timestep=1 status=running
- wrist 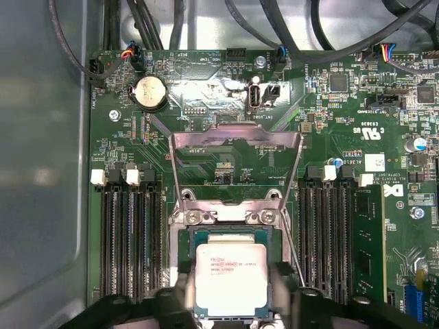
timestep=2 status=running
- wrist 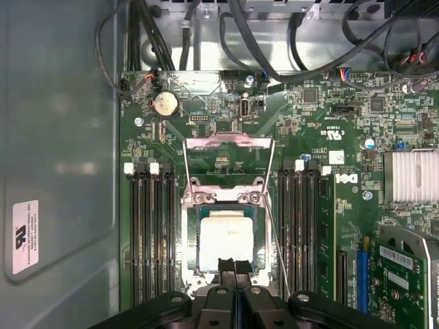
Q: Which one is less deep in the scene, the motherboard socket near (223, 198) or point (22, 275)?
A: point (22, 275)
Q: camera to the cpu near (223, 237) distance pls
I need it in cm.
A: 22.4 centimeters
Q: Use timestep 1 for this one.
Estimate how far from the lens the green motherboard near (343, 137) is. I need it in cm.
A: 17.8 centimeters
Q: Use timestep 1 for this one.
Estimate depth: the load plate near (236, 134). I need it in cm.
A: 17.6 centimeters
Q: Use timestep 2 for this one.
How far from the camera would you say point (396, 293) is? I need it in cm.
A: 18.2 centimeters
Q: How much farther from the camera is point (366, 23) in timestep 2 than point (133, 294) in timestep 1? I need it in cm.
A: 8.0 centimeters
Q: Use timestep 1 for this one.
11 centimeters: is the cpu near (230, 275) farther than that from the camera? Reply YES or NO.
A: YES
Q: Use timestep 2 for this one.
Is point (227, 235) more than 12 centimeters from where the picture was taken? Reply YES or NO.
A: YES
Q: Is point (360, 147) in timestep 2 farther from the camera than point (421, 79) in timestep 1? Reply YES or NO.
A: YES
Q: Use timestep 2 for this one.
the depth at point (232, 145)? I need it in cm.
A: 23.3 centimeters
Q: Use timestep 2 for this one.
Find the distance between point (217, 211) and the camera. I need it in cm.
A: 22.6 centimeters
